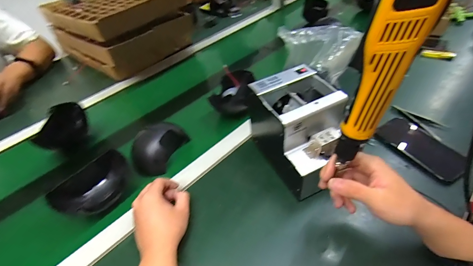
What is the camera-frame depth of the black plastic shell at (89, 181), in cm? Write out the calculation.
Opposite edges: (52, 208), (124, 157)
Physical size across the view ≈ 15.7 cm
Size in the image = √((124 - 52)² + (208 - 157)²) = 88 px
Focal length ≈ 260 px
Depth = focal length · physical size / size in the image = 260 · 15.7 / 88 = 46.4 cm
